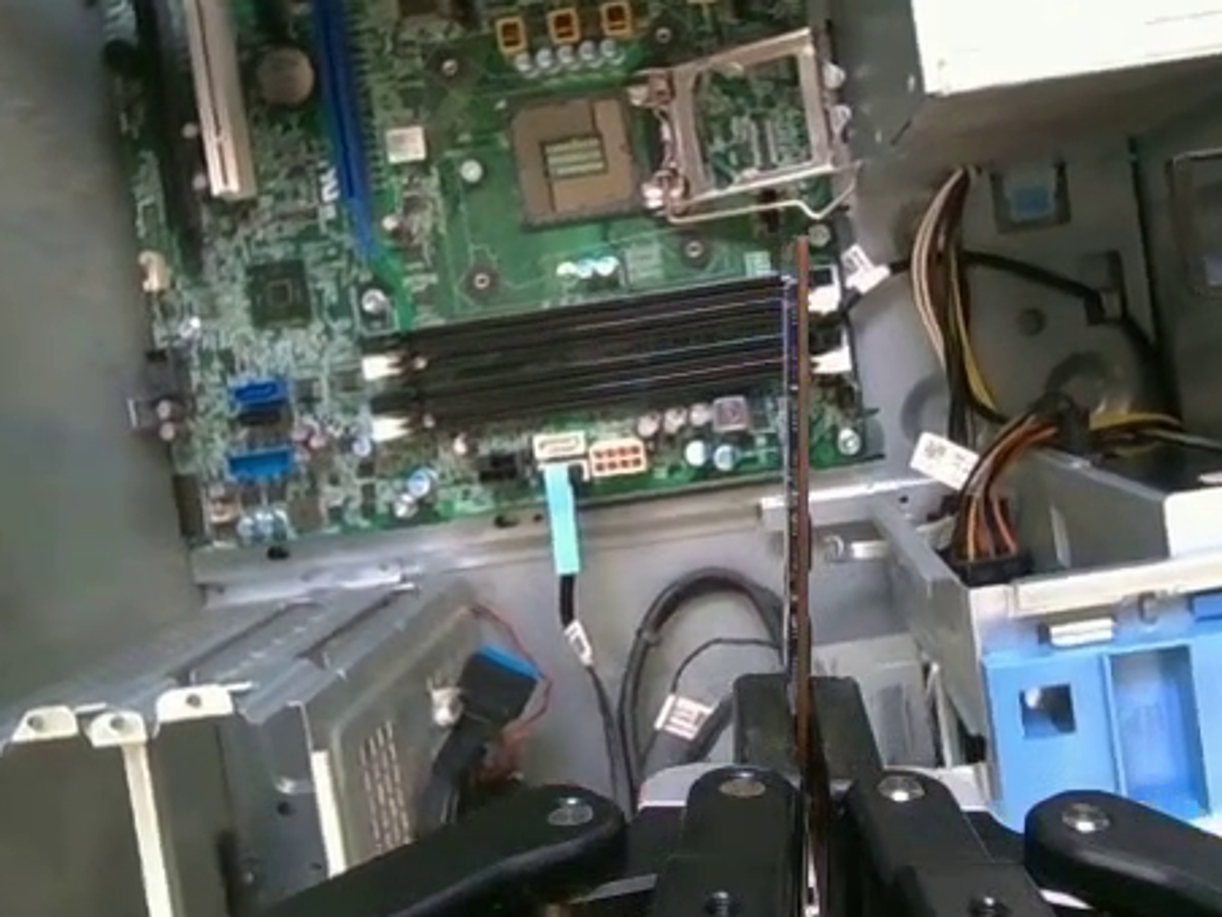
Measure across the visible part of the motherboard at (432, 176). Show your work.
Physical size ≈ 24.8 cm
Edge pixels: (136, 208), (840, 134)
Apparent size = √((840 − 136)² + (208 − 134)²) = 708 px
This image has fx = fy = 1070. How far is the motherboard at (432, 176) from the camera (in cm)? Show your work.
Distance from the camera = focal length × physical size / apparent size = 1070 × 24.8 / 708 = 37.5 cm
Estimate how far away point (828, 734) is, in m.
0.140
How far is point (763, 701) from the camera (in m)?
0.154
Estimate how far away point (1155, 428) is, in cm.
34.0
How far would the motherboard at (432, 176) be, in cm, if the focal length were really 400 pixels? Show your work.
Distance from the camera = focal length × physical size / apparent size = 400 × 24.8 / 708 = 14.0 cm
